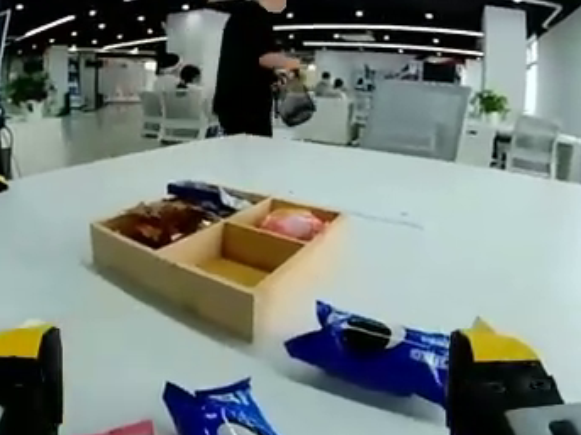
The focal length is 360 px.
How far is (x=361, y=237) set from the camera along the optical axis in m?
0.466

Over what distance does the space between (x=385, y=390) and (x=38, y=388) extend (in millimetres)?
205

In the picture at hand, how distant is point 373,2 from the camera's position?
4963mm

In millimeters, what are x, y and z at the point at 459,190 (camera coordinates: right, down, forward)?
(365, -49, 707)

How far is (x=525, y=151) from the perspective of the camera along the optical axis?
8.251ft

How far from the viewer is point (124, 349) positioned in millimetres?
233

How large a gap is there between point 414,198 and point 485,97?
131.09 inches

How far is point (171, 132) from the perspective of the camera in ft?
11.031

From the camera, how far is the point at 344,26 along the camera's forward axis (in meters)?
5.129

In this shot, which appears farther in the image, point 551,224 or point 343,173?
point 343,173

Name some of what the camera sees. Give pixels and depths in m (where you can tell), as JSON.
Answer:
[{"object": "dark-clothed standing person", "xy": [256, 73]}, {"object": "wooden divided tray", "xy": [219, 246], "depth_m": 0.371}]

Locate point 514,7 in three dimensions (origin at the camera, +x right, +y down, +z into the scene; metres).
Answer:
(3.629, -3.082, 4.049)

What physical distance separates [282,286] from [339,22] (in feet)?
19.311

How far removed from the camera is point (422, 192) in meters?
0.678

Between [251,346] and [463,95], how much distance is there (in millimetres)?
1259

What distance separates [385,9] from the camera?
5136 mm

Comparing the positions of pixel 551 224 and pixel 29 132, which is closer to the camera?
pixel 551 224
